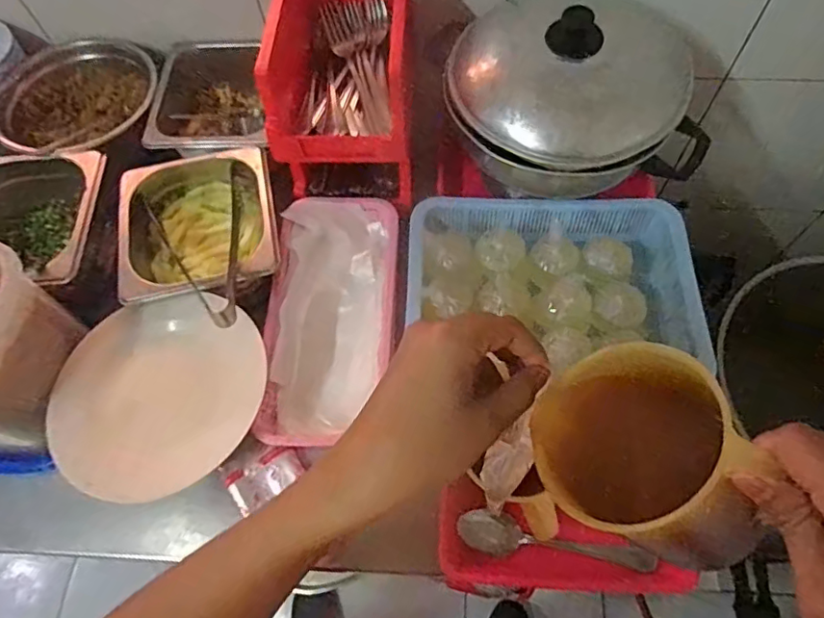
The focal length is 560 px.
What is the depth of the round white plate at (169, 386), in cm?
52.1
